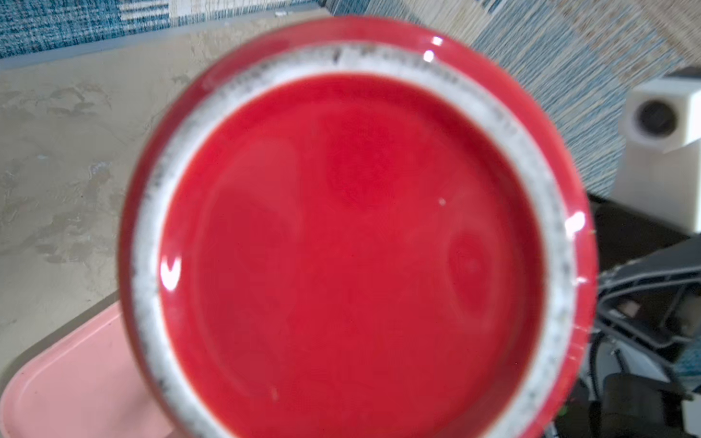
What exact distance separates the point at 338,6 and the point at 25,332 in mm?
722

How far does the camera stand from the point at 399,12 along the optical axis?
0.633 m

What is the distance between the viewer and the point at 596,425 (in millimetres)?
386

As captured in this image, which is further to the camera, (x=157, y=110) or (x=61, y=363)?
(x=157, y=110)

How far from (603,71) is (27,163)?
74.2 centimetres

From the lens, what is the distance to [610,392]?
388mm

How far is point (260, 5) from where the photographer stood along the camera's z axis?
1.926 ft

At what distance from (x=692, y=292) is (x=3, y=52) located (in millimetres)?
638

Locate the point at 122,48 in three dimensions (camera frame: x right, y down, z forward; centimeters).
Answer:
(-29.8, -20.9, 40.6)

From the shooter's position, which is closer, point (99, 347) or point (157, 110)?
point (99, 347)

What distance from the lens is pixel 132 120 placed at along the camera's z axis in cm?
37.1

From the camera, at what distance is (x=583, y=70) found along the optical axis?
20.00 inches

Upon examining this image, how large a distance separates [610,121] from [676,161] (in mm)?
419

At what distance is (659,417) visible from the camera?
35.4cm

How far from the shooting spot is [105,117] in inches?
14.12

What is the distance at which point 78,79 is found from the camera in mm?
362

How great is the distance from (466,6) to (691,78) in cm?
46.9

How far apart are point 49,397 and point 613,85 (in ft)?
2.460

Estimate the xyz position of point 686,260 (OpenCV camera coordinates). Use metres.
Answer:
(0.164, 0.019, 0.164)

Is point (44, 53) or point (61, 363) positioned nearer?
point (61, 363)

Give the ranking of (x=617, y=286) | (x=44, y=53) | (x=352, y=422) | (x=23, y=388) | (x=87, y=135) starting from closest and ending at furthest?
(x=352, y=422) < (x=617, y=286) < (x=23, y=388) < (x=87, y=135) < (x=44, y=53)

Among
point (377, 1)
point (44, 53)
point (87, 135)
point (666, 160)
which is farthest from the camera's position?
point (377, 1)

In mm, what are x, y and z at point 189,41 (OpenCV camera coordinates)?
(-239, -245, 462)
